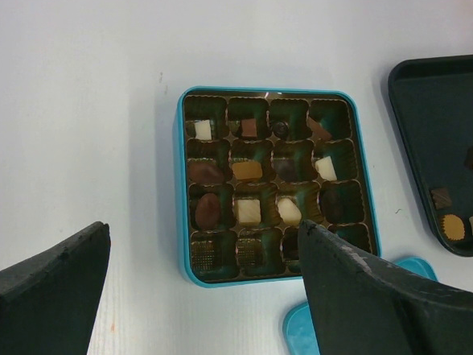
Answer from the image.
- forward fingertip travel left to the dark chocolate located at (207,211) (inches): 4.4
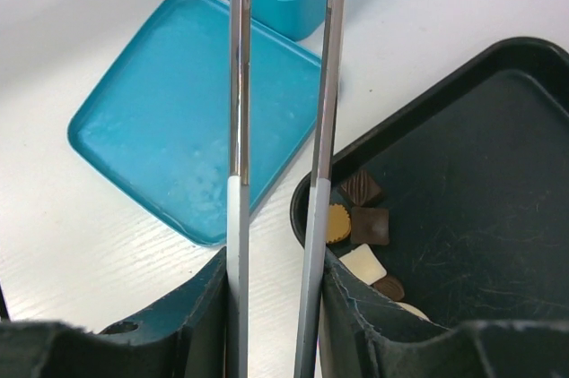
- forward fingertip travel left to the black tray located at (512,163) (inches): 5.2
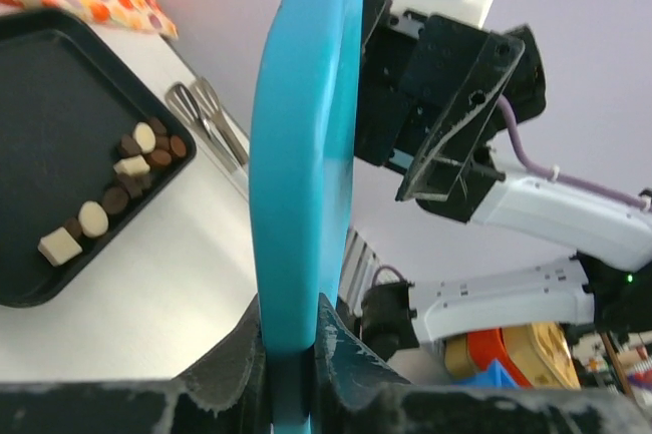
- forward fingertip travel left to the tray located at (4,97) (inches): 12.2
